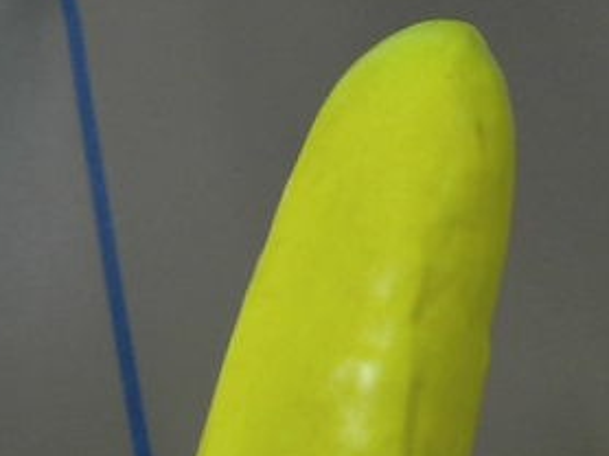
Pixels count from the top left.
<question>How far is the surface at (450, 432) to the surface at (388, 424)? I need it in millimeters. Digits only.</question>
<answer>10</answer>
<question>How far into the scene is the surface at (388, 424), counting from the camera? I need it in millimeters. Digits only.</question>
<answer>127</answer>
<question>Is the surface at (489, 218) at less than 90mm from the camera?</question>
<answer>No.</answer>
